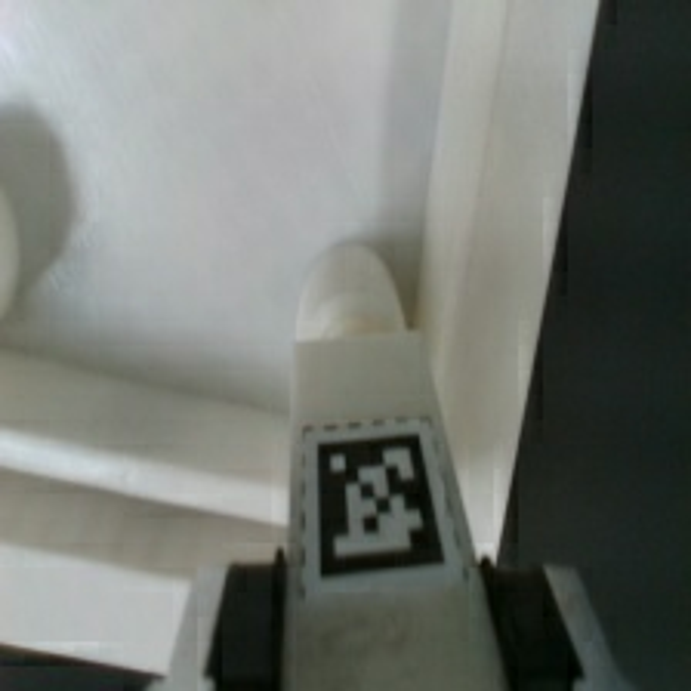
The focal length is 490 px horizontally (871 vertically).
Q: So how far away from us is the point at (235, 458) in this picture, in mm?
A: 141 mm
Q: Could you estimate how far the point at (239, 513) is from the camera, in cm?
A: 13.6 cm
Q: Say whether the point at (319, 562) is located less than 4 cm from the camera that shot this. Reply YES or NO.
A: NO
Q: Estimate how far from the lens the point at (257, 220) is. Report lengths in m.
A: 0.144 m
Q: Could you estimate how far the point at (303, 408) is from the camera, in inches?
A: 3.5 in
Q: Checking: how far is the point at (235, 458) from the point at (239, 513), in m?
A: 0.009 m
